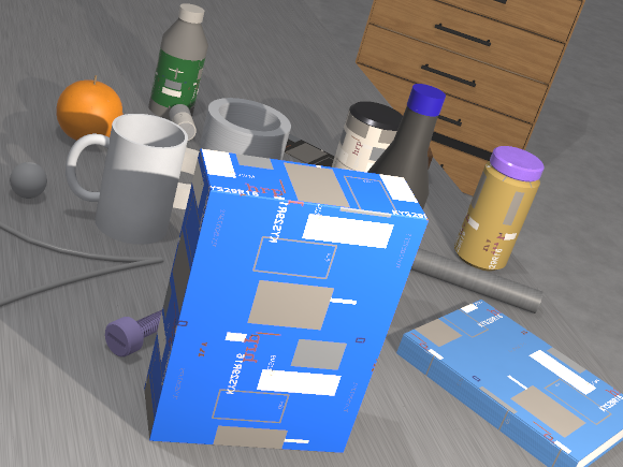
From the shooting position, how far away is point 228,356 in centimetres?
73.2

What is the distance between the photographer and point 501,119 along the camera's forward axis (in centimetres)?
283.9

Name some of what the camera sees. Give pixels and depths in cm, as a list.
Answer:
- book (522,387): 91.3 cm
- ball (28,179): 98.8 cm
- mug (134,176): 95.4 cm
- jar (498,208): 109.2 cm

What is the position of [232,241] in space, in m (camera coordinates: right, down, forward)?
(-0.053, 0.005, 0.680)

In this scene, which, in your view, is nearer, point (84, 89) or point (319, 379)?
point (319, 379)

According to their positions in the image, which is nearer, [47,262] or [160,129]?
[47,262]

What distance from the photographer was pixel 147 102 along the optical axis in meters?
1.289

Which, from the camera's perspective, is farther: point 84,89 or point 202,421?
point 84,89

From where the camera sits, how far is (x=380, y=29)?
2833mm

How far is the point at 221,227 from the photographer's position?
2.207 feet

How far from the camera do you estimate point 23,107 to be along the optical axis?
3.882 feet

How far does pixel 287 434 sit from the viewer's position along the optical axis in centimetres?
78.3

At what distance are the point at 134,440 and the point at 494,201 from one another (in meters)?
0.504

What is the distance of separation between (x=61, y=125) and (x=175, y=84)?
17.2 centimetres

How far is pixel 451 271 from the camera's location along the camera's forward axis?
1072mm

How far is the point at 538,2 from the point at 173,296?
2168mm

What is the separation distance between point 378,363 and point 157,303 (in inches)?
8.15

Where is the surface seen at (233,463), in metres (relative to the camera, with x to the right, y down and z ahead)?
(-0.058, 0.172, 0.763)
